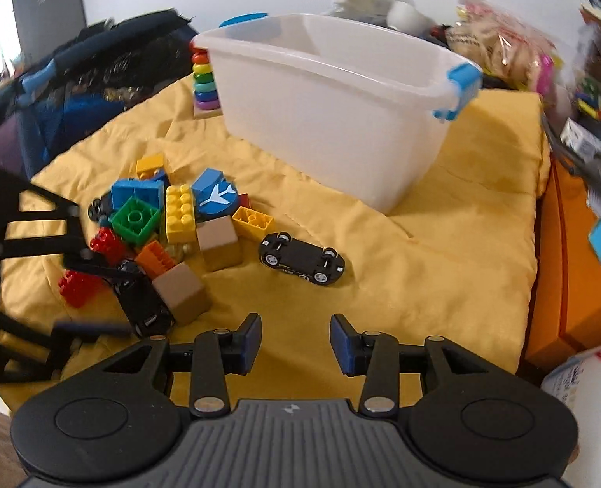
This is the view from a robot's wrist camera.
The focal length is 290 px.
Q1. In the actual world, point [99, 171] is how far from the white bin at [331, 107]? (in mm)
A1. Approx. 289mm.

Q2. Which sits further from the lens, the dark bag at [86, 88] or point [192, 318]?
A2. The dark bag at [86, 88].

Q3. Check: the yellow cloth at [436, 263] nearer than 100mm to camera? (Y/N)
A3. N.

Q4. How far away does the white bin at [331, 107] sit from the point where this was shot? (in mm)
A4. Approx. 205mm.

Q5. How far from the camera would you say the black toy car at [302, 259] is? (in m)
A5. Approx. 0.210m.

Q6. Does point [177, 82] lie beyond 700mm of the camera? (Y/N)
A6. N.

